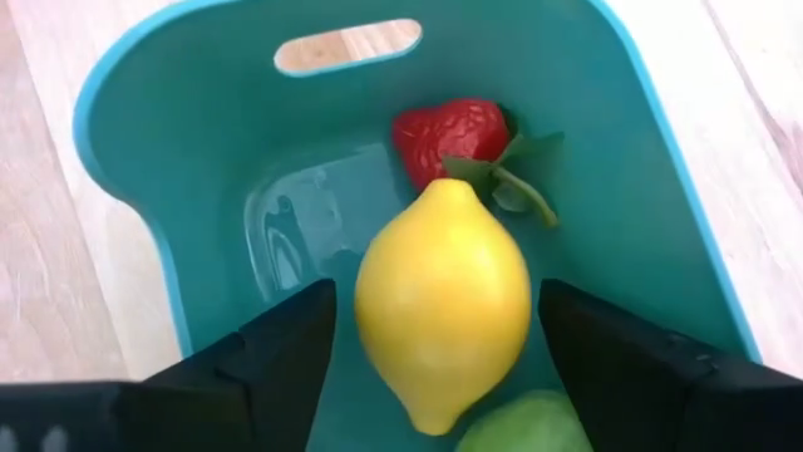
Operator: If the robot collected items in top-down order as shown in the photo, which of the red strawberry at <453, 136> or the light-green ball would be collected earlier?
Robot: The red strawberry.
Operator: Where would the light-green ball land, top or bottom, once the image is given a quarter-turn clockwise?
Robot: Bottom.
